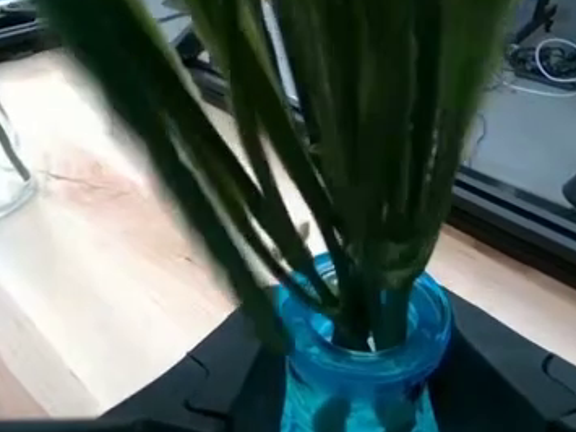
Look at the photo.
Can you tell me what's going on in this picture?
A bunch of green stems stands in a translucent blue glass container at the end of a dark gripper, above a light wooden surface with cables in the background.
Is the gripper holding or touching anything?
It seems to be, the blue glass container
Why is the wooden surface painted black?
The wooden surface isn't black; it's a light, natural wood color.
